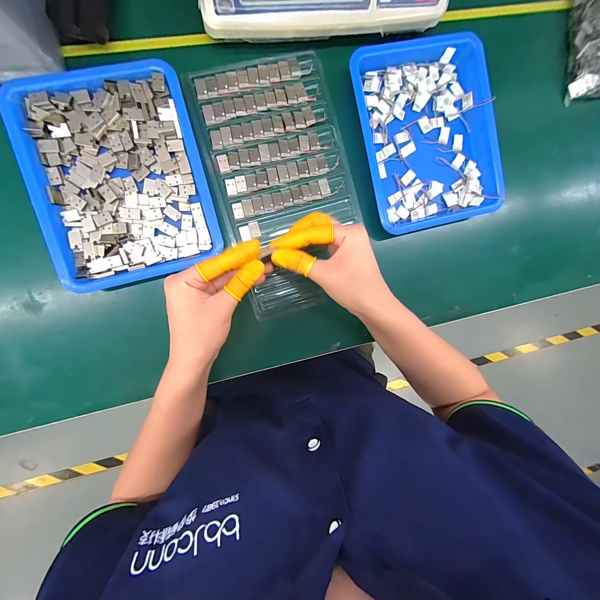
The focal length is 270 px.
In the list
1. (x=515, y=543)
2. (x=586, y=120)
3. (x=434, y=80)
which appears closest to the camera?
(x=515, y=543)

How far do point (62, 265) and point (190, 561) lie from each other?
0.29 meters

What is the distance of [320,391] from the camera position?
272 mm

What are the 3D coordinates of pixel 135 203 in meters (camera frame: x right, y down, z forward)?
(-0.185, -0.108, 0.299)

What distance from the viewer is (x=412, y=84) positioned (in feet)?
1.10

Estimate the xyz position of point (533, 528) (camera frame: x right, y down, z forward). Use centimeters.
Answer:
(14.9, 14.6, 17.0)

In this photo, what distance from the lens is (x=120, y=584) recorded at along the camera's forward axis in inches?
6.51

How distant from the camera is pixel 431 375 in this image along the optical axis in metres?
0.31

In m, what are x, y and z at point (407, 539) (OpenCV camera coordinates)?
(0.063, 0.141, 0.157)

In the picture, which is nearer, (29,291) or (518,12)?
(29,291)

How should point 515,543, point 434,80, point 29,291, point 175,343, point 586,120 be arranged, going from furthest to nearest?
point 586,120 → point 434,80 → point 29,291 → point 175,343 → point 515,543

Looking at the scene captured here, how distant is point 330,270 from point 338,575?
20.5 cm

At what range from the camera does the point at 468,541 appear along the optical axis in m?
0.16

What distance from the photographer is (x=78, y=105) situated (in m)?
0.28

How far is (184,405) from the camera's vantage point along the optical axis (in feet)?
0.83

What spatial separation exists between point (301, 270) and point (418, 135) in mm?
253

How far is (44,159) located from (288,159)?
260 mm

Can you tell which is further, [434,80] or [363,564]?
[434,80]

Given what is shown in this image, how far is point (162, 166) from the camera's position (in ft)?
0.98

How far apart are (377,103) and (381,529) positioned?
1.379ft

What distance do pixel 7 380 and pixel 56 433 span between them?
1.41m

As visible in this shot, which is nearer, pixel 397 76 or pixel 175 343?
pixel 175 343

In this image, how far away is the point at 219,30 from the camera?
0.28 m
